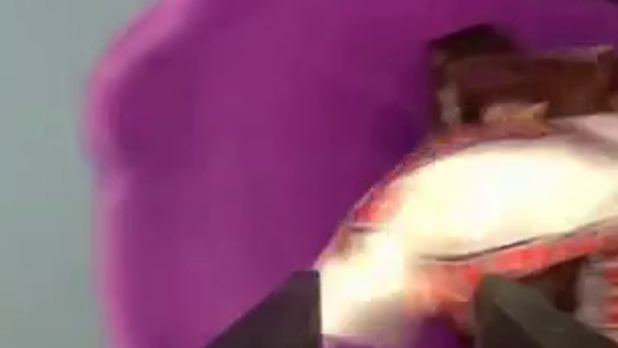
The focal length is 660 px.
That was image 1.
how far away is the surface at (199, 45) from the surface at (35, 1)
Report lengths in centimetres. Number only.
19.0

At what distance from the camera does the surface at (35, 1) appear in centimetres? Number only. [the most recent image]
27.9

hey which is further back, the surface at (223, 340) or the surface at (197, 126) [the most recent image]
surface at (197, 126)

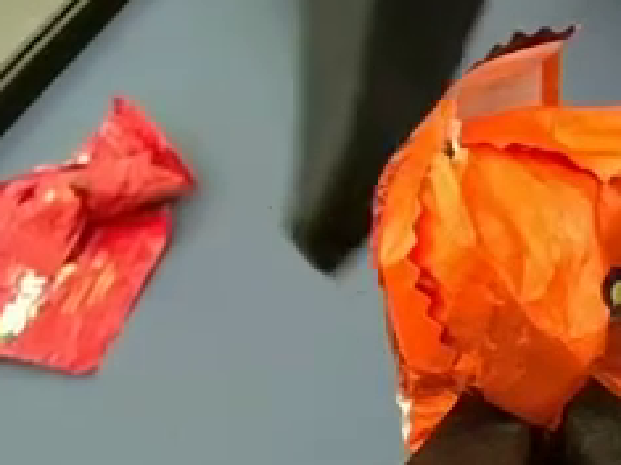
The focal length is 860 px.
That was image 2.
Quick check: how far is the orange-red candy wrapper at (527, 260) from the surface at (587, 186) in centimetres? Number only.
1.1

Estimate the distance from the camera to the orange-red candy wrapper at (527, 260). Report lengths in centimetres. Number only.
8.5

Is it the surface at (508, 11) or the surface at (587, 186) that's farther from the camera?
surface at (508, 11)

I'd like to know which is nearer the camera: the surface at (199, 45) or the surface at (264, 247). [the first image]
surface at (199, 45)

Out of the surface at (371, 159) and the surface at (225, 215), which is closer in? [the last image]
surface at (371, 159)

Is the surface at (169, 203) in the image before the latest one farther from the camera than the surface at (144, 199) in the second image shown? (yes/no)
no

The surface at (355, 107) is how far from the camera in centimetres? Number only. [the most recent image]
10.6

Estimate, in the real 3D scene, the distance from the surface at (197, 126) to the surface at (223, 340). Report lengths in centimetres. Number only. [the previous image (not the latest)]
6.2

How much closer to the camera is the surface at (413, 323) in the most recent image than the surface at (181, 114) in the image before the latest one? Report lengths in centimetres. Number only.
3.6

